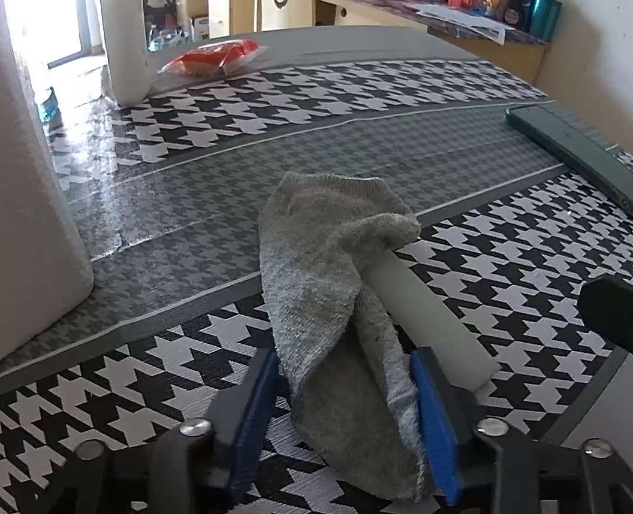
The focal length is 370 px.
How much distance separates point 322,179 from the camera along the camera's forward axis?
169 mm

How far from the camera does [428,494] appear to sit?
10.2 cm

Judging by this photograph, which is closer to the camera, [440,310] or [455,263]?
[440,310]

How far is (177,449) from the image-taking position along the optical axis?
70mm

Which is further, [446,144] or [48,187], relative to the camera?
[446,144]

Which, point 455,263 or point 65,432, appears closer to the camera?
point 65,432

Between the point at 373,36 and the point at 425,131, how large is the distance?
28.9cm

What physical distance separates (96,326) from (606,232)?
31.2 cm

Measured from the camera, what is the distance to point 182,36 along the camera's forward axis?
1978mm

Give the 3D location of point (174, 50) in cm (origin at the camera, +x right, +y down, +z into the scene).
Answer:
(-17.9, -25.4, 38.0)

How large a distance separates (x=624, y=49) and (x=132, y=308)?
3.942 feet

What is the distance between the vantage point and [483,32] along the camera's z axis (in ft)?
2.126

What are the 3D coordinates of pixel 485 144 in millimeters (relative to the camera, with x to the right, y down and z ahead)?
(132, -90, 261)

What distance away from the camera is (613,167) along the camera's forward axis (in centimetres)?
24.9

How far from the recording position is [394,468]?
10.3 cm

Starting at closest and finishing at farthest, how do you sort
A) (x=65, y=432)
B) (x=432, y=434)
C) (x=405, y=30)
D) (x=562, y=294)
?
(x=432, y=434) < (x=65, y=432) < (x=562, y=294) < (x=405, y=30)

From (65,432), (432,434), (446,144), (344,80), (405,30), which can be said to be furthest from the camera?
(405,30)

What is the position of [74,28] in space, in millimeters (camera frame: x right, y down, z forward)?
(-2329, -2136, 2411)

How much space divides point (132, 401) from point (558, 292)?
0.205 metres

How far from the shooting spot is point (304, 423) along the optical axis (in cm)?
10.9

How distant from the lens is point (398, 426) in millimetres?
103

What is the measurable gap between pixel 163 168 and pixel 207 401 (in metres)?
0.151

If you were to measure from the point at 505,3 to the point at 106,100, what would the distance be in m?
1.112
